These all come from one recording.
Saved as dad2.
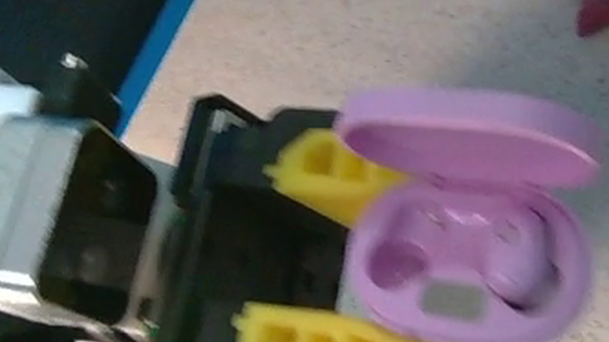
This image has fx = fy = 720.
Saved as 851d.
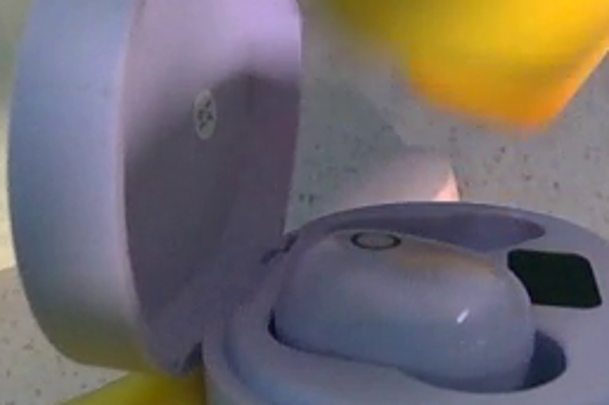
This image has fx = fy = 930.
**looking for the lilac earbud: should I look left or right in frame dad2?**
right

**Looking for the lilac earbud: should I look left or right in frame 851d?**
right

